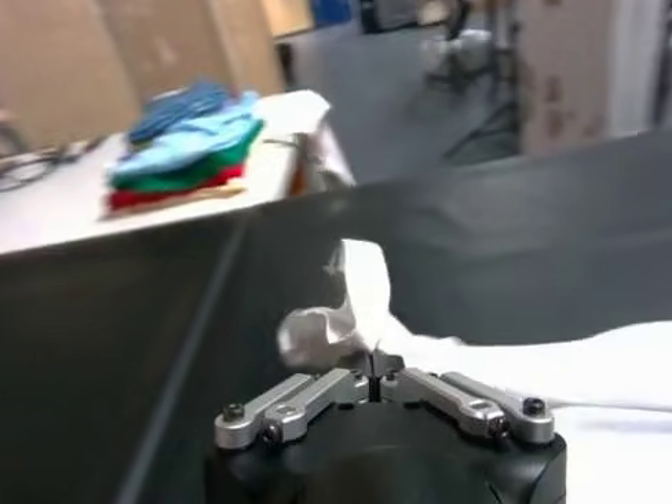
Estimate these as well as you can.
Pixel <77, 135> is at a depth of 2.04 metres.
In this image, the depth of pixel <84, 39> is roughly 1.91 metres.
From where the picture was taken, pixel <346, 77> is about 4.67 metres away.
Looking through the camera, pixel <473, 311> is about 0.39 metres away.
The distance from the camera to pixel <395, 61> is 4.74 metres.
